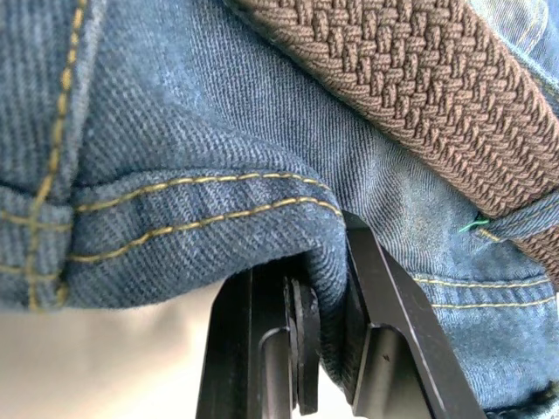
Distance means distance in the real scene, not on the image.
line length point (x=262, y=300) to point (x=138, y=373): 0.055 meters
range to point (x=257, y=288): 0.063 meters
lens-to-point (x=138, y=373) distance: 0.092 meters
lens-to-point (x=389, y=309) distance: 0.060 meters
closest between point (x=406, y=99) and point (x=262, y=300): point (x=262, y=300)
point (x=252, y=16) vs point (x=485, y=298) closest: point (x=252, y=16)
